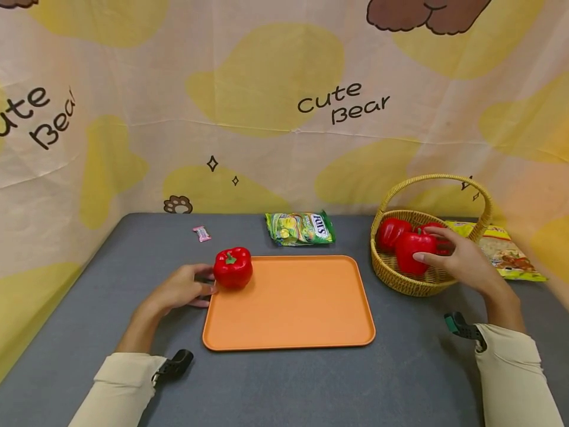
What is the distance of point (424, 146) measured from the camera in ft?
2.021

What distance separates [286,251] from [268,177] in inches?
8.14

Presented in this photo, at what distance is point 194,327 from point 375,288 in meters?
0.367

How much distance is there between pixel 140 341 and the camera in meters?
0.414

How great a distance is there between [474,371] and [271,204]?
565 millimetres

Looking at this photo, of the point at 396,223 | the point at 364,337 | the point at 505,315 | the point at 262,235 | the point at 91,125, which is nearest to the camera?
the point at 505,315

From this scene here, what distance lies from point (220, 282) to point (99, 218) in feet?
1.089

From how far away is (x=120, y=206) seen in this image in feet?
2.385

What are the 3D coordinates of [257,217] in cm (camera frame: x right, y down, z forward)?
(-7.3, 1.3, 76.9)

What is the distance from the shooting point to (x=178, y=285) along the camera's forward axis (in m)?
0.481

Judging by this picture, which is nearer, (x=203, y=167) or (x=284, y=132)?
(x=284, y=132)

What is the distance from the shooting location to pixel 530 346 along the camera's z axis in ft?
1.193

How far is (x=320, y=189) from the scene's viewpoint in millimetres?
715

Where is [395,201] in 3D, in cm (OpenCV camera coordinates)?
(29.8, -3.4, 73.1)

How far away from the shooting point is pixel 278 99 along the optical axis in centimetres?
55.7

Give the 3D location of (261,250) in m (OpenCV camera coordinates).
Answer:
(-0.054, 0.098, 0.674)

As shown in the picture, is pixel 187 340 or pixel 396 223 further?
pixel 396 223

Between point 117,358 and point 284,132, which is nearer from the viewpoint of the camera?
point 117,358

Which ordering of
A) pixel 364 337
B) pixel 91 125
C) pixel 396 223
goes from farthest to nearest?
pixel 396 223, pixel 91 125, pixel 364 337

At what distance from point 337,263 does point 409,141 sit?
1.126 ft

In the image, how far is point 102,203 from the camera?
64.5cm

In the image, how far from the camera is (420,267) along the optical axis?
51.2 cm

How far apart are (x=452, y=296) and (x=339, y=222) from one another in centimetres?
32.4
